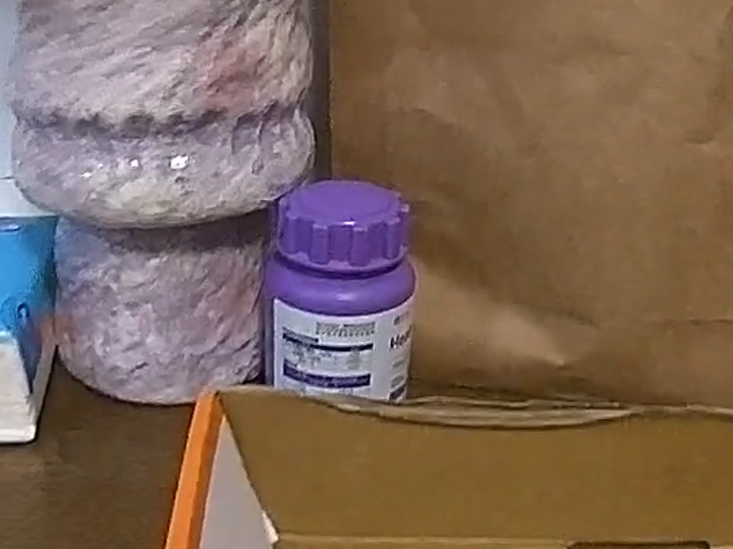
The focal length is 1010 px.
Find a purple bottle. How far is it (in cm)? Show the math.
Pixel: (338, 271)
Edge pixels: (267, 283), (413, 294)
Apparent size = sqrt((413 - 267)**2 + (294 - 283)**2) = 146 px
Actual size ~ 6.0 cm
Distance from the camera = focal length * actual size / apparent size = 1010 * 6.0 / 146 = 41.5 cm
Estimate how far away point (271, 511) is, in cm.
36.2
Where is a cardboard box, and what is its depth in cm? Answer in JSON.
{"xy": [609, 545], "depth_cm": 38.4}
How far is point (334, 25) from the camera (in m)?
0.423
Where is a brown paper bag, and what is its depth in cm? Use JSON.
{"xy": [556, 2], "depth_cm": 38.9}
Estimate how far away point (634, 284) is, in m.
0.439
